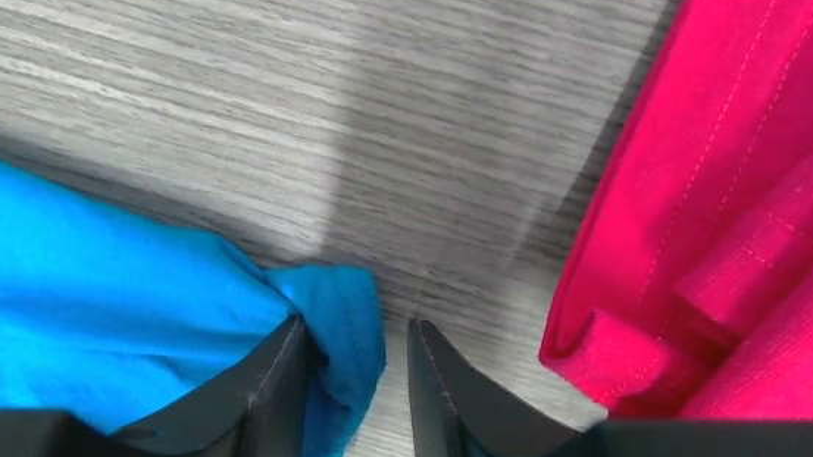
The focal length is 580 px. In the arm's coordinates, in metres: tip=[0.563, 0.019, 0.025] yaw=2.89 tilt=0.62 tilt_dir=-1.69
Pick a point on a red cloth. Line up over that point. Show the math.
Red cloth: at (693, 312)
Going straight down, the gripper lands at: (356, 330)
Error right in the image ≈ 0.067 m
Error up in the image ≈ 0.019 m
Image right, in the arm's axes = (cos(yaw), sin(yaw)) = (cos(2.89), sin(2.89)) = (-0.969, 0.249)
Image up, in the arm's axes = (-sin(yaw), cos(yaw)) = (-0.249, -0.969)
Move = error right * image right + error up * image up = 0.067 * (-0.969, 0.249) + 0.019 * (-0.249, -0.969) = (-0.070, -0.002) m
Goal = tip + move = (0.563, 0.019) + (-0.070, -0.002) = (0.493, 0.017) m
Distance to move = sqrt((-0.070)^2 + (-0.002)^2) = 0.070 m
Lined up already (within 0.02 m)? 0.070 >= 0.02, so no
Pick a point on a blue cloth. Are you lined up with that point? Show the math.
Blue cloth: at (43, 294)
Going straight down, the gripper lands at: (356, 330)
Error right in the image ≈ -0.084 m
Error up in the image ≈ 0.007 m
Image right, in the arm's axes = (cos(yaw), sin(yaw)) = (cos(2.89), sin(2.89)) = (-0.969, 0.249)
Image up, in the arm's axes = (-sin(yaw), cos(yaw)) = (-0.249, -0.969)
Move = error right * image right + error up * image up = -0.084 * (-0.969, 0.249) + 0.007 * (-0.249, -0.969) = (0.080, -0.028) m
Goal = tip + move = (0.563, 0.019) + (0.080, -0.028) = (0.643, -0.009) m
Distance to move = sqrt(0.080^2 + (-0.028)^2) = 0.085 m
Lined up (within 0.02 m)? 0.085 >= 0.02, so no
